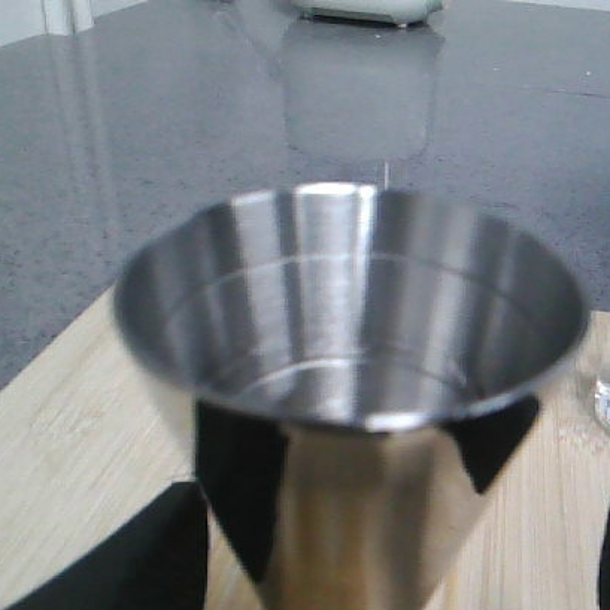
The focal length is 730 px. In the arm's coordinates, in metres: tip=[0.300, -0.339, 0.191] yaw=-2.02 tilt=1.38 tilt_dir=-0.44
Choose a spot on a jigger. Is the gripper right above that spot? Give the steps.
Jigger: pixel (358, 404)
Going straight down, the gripper lands at: (408, 537)
Offset right in the picture ~ -0.008 m
Offset up in the picture ~ 0.001 m
Picture right, in the arm's axes = (cos(yaw), sin(yaw)) = (cos(-2.02), sin(-2.02)) = (-0.434, -0.901)
Picture up, in the arm's axes = (-sin(yaw), cos(yaw)) = (0.901, -0.434)
Move = offset right * picture right + offset up * picture up = -0.008 * (-0.434, -0.901) + 0.001 * (0.901, -0.434) = (0.004, 0.007) m
New position = tip + move = (0.300, -0.339) + (0.004, 0.007) = (0.304, -0.332) m
Distance to move = sqrt(0.004**2 + 0.007**2) = 0.008 m
Lined up (within 0.02 m)? 0.008 < 0.02, so yes
